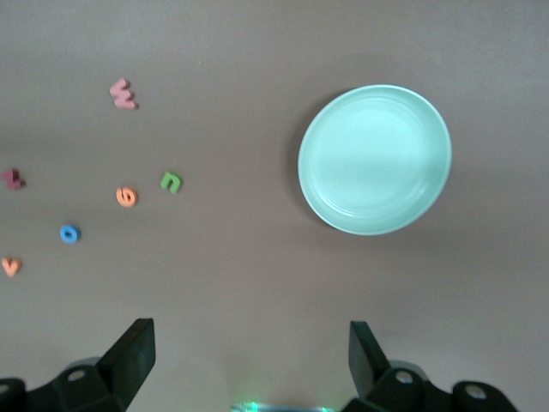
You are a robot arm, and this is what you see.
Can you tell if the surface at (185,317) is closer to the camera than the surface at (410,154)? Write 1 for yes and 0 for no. 0
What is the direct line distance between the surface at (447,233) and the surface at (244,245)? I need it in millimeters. 304mm
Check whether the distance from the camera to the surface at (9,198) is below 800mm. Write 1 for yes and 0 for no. 1
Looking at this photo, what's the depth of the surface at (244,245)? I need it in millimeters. 500mm
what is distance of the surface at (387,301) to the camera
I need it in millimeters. 537mm
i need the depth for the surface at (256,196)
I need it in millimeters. 473mm
